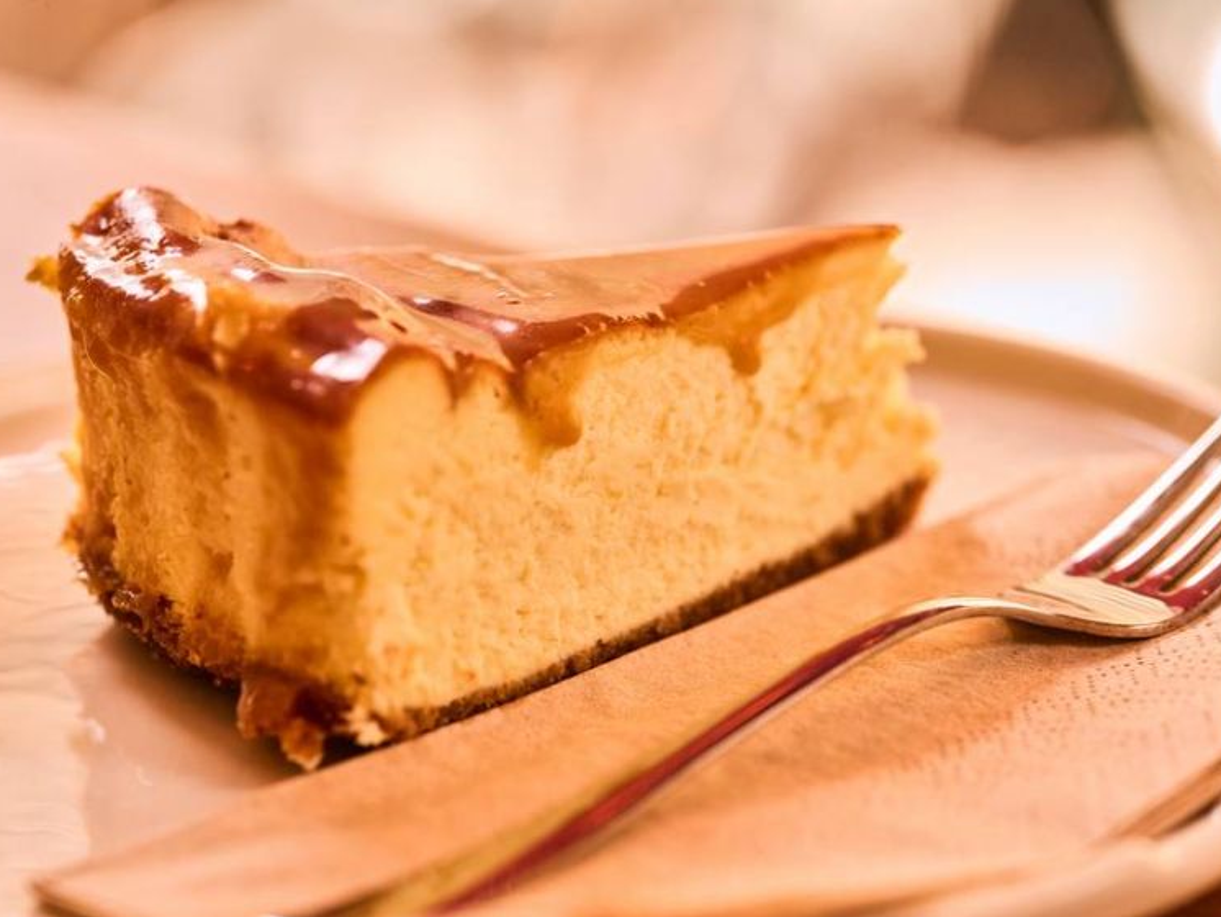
**Measure the straight-line distance from the fork at 1074,598 to the cheesecake crust at 331,709. Use cm.**
10 centimetres.

**If I drew a straight line from the cheesecake slice at 465,451 to the point at 683,307, how long would it be? Use cm.**
4 centimetres.

**Calculate the distance from the shiny caramel glaze at 380,300 to the fork handle at 683,758. Use cm.**
8 centimetres.

**Tell me how far into the scene the fork at 1074,598 sits, measured from the camera. Use cm.**
33 centimetres.

**distance the point at 1113,388 and the point at 139,757
Use cm.**
19 centimetres.

**I wonder if the fork handle is further away from the camera than the point at 1113,388. Yes or no?**
No.

**the depth at the cheesecake crust? Use cm.**
31 centimetres.

**Less than 60 centimetres from the camera: is that where the cheesecake slice at 465,451 is? Yes or no?**
Yes.

